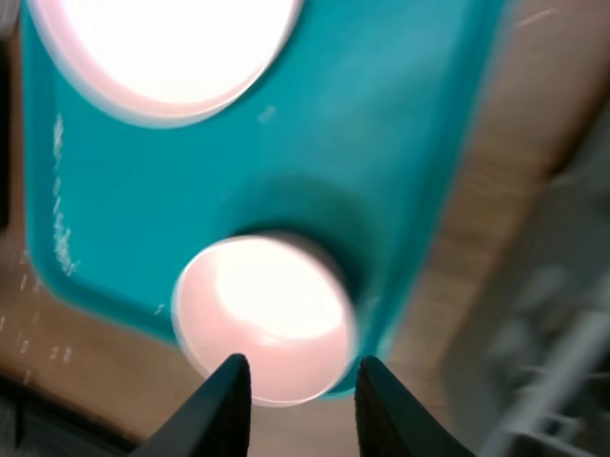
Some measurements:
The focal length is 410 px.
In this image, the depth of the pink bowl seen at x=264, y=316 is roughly 307 millimetres.
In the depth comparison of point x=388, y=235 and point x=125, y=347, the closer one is point x=388, y=235.
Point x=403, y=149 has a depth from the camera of 258 millimetres.
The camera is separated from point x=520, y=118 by 239 millimetres.
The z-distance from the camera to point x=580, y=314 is 193 millimetres.
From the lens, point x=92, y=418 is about 422 millimetres away.
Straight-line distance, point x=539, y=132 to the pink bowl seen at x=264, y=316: 217 millimetres.
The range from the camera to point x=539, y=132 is 238 millimetres.
